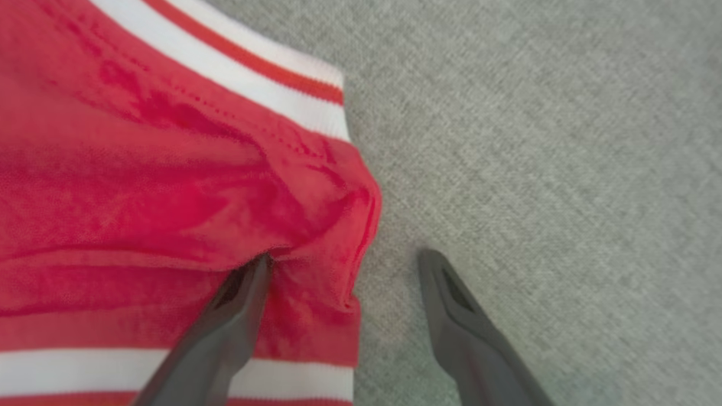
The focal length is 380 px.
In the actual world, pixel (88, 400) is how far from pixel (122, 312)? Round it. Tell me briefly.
A string stretched from pixel (88, 400) to pixel (122, 312) would measure 0.02 metres.

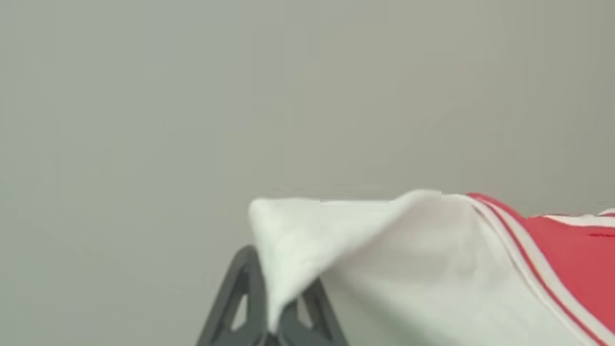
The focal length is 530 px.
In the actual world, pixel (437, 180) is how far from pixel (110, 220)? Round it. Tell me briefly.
A string stretched from pixel (437, 180) to pixel (110, 220) would measure 0.24 metres.

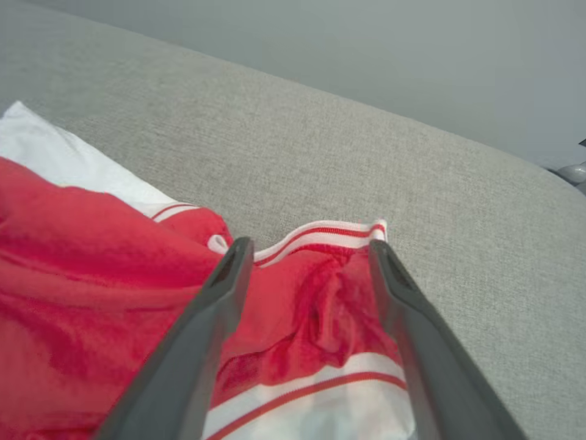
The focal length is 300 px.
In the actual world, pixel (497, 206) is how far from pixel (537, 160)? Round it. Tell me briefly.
A string stretched from pixel (497, 206) to pixel (537, 160) would measure 0.33 metres.

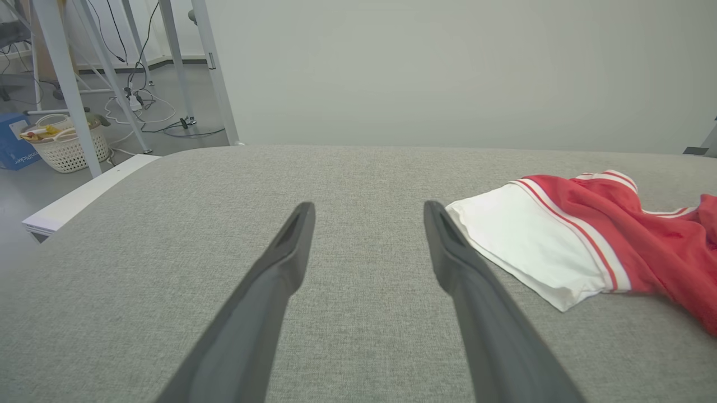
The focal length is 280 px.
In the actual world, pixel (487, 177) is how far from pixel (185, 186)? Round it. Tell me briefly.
A string stretched from pixel (487, 177) to pixel (185, 186) would measure 0.38 metres.

